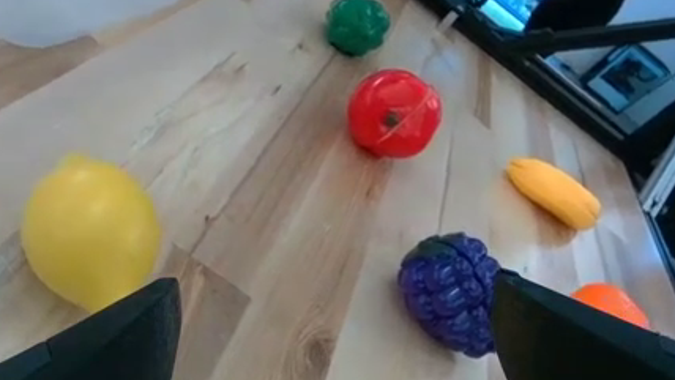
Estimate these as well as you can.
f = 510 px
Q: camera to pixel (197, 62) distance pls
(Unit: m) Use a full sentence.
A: The depth of pixel (197, 62) is 0.304 m.
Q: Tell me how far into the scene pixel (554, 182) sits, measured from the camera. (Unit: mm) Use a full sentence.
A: The distance from the camera to pixel (554, 182) is 445 mm.
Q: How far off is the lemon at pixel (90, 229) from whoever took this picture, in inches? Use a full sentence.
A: Looking through the camera, the lemon at pixel (90, 229) is about 5.8 in away.
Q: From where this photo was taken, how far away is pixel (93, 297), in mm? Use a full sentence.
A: Pixel (93, 297) has a depth from the camera of 148 mm.
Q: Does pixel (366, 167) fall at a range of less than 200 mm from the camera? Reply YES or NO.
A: NO
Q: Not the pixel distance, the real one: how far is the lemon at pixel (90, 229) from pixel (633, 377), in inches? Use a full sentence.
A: The distance of the lemon at pixel (90, 229) from pixel (633, 377) is about 5.4 in.
